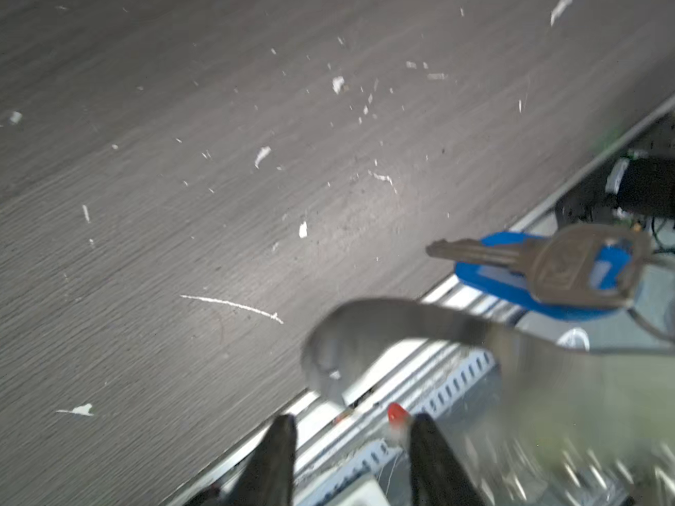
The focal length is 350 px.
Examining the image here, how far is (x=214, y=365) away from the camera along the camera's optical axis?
27.1 centimetres

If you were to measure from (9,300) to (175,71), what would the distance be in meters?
0.162

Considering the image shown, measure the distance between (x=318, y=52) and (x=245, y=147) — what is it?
3.23 inches

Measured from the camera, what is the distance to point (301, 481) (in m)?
0.323

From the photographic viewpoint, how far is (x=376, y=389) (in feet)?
1.096

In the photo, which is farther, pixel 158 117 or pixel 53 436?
pixel 53 436

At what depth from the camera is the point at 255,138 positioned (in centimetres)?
24.1

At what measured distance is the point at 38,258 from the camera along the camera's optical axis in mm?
215

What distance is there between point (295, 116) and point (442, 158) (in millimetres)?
134

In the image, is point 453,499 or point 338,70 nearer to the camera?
point 453,499

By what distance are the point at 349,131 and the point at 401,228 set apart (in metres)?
0.090

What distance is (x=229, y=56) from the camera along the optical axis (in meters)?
0.223

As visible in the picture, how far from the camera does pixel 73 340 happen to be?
233mm

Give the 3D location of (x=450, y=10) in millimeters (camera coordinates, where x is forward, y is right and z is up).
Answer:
(269, 91, 183)

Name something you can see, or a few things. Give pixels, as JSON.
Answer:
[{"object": "blue tag", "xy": [572, 310]}]

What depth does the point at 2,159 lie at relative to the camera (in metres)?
0.198

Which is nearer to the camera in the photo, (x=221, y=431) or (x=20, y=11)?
(x=20, y=11)

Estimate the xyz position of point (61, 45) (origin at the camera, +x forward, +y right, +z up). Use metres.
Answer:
(0.194, -0.153, 0.108)
